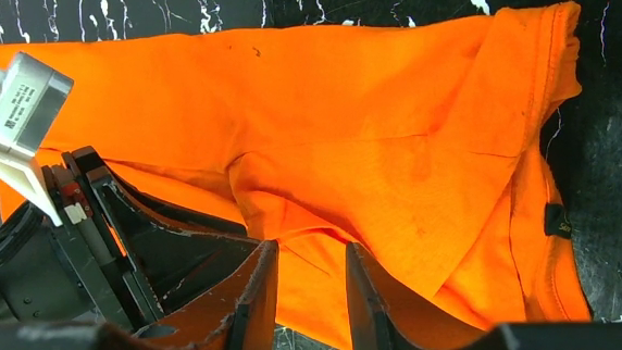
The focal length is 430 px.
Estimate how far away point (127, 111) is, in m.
0.371
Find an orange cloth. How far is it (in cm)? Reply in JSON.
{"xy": [389, 139], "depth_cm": 25.1}
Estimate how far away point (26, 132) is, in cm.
18.3
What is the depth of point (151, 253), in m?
0.233
